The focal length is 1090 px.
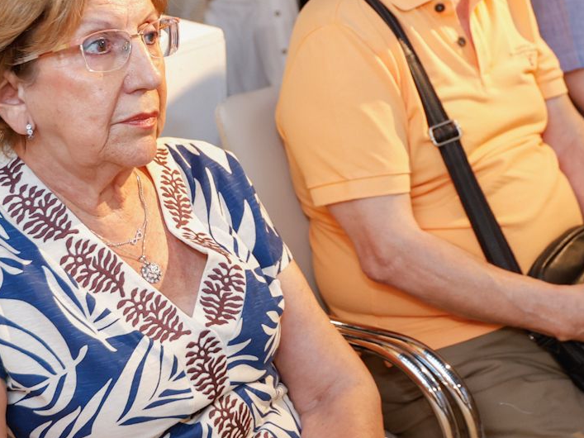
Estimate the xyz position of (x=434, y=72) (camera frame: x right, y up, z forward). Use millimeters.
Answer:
(218, 225, 1662)

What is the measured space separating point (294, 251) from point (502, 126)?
0.39m

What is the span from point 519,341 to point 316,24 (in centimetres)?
57

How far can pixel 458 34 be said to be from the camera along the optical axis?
1720 mm

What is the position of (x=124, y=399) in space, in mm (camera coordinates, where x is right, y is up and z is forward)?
(-176, -191, 1203)

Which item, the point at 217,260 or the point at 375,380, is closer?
the point at 217,260

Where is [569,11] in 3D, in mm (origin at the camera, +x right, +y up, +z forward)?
(510, 380, 1958)

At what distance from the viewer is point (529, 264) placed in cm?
169

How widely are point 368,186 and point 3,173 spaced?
52cm

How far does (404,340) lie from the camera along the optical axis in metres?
1.56

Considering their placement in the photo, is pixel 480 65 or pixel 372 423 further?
pixel 480 65

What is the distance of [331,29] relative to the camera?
1601 millimetres

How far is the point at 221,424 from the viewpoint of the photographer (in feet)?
4.25

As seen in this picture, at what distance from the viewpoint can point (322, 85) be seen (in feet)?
5.17

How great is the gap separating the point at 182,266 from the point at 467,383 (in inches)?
20.3

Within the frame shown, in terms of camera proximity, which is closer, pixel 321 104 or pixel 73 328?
pixel 73 328

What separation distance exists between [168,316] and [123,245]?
106mm

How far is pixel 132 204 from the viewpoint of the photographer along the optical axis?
1335 millimetres

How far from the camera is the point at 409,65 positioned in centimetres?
162

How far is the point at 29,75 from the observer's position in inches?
49.0

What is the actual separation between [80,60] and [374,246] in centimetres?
54
